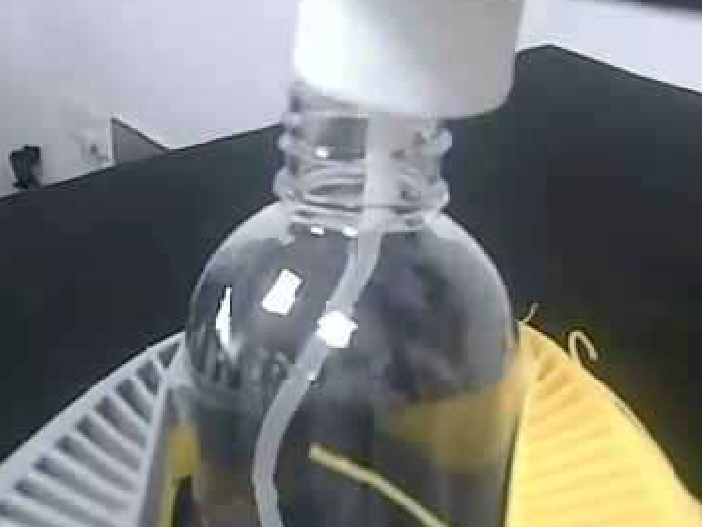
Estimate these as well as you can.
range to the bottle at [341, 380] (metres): 0.10
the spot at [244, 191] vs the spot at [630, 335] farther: spot at [244, 191]
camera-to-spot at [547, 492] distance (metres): 0.10
